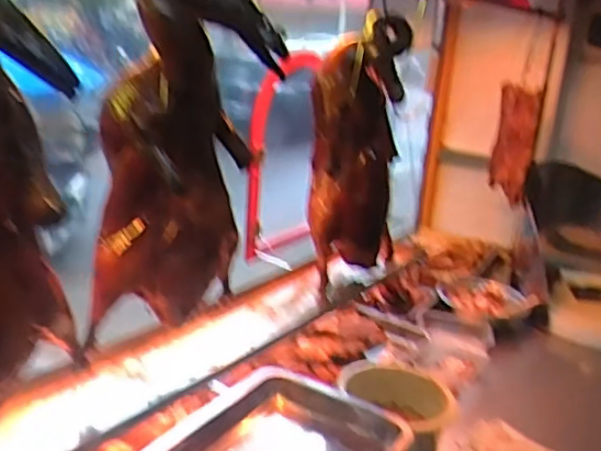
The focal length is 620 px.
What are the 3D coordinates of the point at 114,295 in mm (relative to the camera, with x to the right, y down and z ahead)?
(-177, 67, 592)

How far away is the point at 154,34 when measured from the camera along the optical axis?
54.8cm

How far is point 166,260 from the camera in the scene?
597 millimetres

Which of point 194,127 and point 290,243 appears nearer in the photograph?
point 194,127

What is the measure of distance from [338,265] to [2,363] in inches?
24.32

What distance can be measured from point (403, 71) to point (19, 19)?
1928 millimetres

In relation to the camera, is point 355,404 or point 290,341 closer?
point 355,404

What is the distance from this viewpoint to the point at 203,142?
0.600 meters

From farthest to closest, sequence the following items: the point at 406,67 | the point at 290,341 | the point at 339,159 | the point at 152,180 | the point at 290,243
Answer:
the point at 406,67
the point at 290,243
the point at 290,341
the point at 339,159
the point at 152,180

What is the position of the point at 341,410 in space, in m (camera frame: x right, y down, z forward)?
(0.065, 0.294, 0.986)

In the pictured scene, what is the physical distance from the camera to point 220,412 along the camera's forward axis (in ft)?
2.959

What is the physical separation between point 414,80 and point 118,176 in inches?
70.16

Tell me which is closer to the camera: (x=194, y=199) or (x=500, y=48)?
(x=194, y=199)

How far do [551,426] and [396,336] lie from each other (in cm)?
54.4

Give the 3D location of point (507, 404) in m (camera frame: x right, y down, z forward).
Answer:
(0.569, 0.492, 1.714)

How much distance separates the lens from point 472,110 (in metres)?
2.011

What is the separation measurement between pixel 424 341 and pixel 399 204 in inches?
43.01

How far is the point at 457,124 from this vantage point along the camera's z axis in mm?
2091

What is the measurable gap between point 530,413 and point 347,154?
1.158 meters

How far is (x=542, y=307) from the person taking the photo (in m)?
1.601

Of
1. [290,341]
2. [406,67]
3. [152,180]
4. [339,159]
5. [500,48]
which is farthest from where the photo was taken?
[406,67]

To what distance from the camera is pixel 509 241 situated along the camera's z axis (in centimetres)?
197.4

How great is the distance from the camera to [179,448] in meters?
0.831
